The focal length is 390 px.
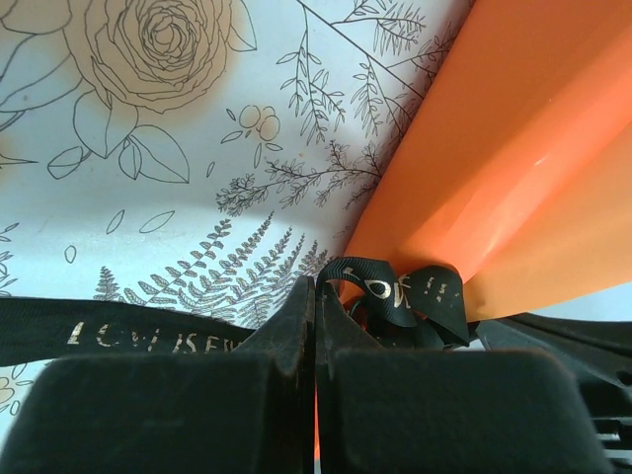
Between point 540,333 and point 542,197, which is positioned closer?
point 542,197

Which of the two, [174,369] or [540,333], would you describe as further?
[540,333]

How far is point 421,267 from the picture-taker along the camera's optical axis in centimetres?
18.5

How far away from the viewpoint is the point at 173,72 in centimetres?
10.2

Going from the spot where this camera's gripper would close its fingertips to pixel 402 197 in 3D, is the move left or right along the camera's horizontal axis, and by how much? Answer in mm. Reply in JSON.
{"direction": "right", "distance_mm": 41}

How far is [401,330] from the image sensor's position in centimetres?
17.1

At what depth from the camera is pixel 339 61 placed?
14.0 cm

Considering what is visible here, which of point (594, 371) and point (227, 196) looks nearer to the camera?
point (227, 196)

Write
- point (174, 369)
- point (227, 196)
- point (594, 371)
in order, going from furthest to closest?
point (594, 371) → point (227, 196) → point (174, 369)

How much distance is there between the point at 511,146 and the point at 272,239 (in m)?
0.104

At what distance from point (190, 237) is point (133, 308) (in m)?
0.034

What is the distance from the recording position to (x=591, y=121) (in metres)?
0.135

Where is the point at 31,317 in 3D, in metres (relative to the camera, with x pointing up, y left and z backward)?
(-0.024, 0.084, -0.114)

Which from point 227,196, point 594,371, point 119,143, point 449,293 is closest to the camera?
point 119,143

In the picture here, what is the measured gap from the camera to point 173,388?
3.2 centimetres

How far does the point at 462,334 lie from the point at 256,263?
0.100 m

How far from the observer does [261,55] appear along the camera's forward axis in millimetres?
117

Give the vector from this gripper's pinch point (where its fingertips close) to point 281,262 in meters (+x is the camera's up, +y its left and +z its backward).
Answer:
(0.007, 0.016, -0.043)

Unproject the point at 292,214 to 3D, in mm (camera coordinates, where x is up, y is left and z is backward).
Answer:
(10, 9, -176)

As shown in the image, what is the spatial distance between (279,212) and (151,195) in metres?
0.061

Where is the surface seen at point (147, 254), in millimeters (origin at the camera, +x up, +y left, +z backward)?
(-6, 56, -132)

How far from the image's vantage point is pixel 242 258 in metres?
0.169

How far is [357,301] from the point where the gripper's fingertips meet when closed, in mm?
22

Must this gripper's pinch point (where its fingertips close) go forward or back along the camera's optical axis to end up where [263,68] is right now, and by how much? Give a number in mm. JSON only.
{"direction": "back", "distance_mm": 29}

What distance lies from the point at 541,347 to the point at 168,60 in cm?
22.4

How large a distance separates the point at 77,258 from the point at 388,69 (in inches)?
5.35

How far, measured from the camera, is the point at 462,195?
0.158 metres
